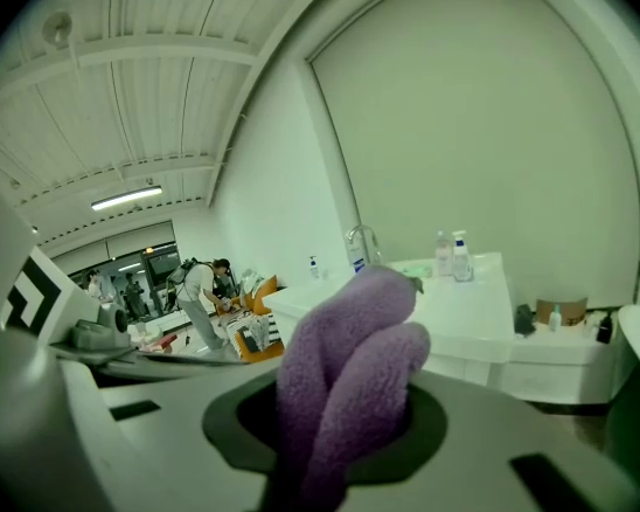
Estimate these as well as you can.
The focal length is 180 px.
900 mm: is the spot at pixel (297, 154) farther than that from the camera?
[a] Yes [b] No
a
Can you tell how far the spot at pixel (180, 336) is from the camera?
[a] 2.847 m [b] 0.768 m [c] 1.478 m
a
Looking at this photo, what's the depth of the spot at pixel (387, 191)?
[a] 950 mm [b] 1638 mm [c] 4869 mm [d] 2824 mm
a
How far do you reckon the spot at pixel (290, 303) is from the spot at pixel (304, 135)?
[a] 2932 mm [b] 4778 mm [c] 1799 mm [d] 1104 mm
d
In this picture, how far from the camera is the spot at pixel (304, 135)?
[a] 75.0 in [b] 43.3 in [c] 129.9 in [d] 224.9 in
b
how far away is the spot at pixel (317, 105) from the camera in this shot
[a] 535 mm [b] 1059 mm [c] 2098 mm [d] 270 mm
b
